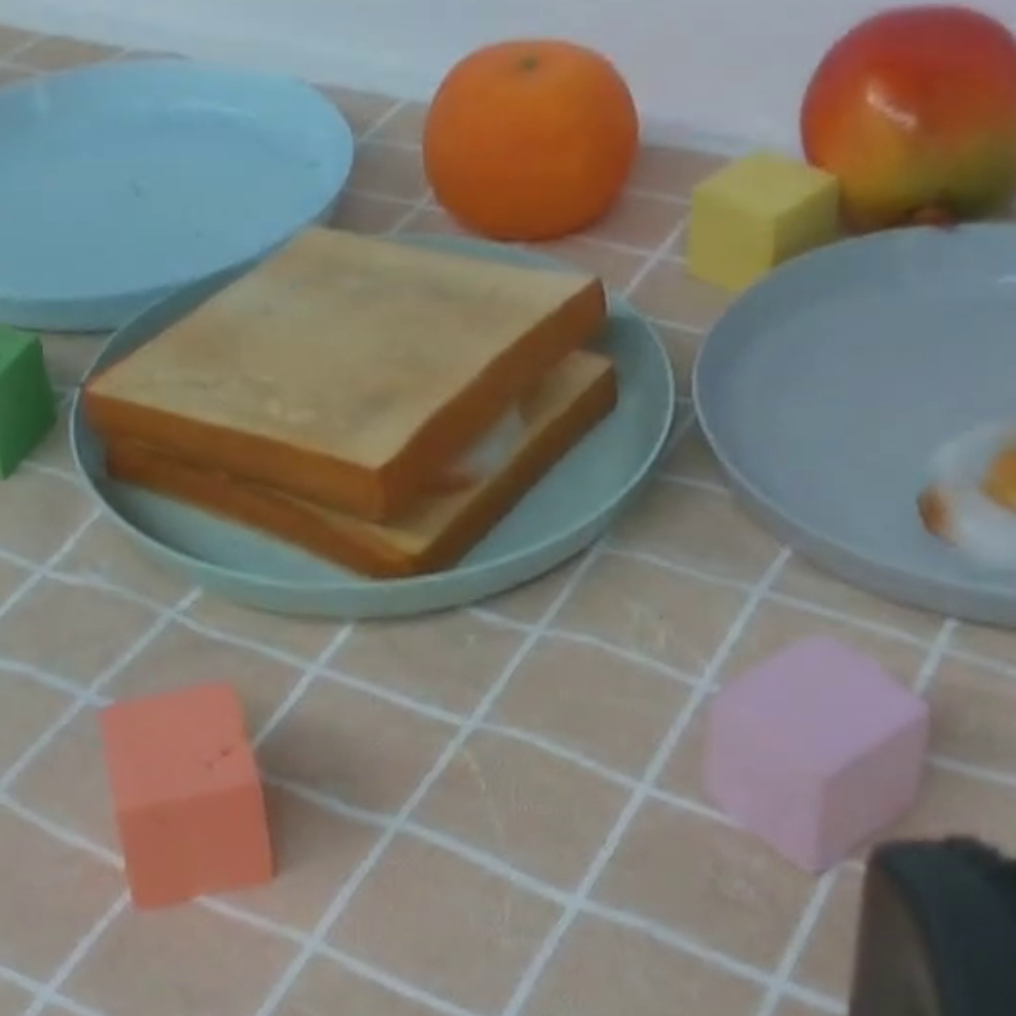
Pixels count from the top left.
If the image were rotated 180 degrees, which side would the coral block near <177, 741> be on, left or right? right
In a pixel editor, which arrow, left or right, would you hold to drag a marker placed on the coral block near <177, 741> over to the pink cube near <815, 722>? right
